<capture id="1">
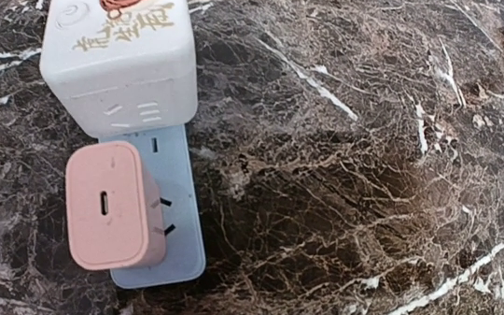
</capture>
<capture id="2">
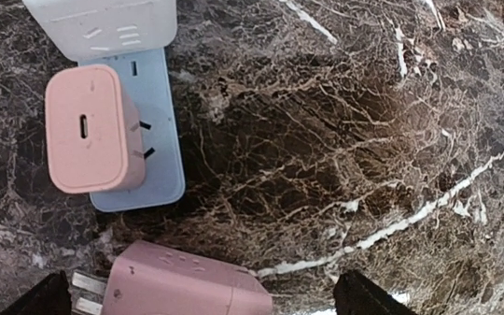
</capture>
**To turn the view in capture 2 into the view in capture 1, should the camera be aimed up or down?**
Up

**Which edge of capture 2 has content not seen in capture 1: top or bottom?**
Bottom

